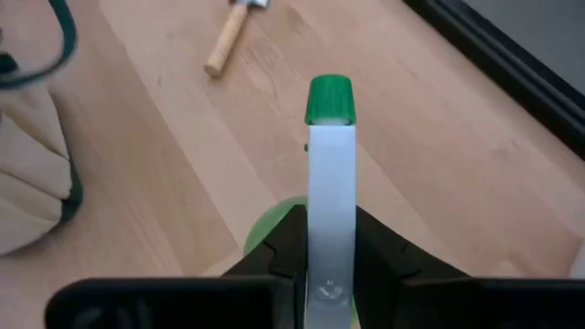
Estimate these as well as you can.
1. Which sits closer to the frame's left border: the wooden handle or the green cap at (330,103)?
The wooden handle
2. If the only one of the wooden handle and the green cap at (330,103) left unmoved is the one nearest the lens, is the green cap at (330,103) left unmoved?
Yes
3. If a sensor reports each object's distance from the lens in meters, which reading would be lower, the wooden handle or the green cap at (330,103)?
The green cap
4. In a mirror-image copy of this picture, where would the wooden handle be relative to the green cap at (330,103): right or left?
Right
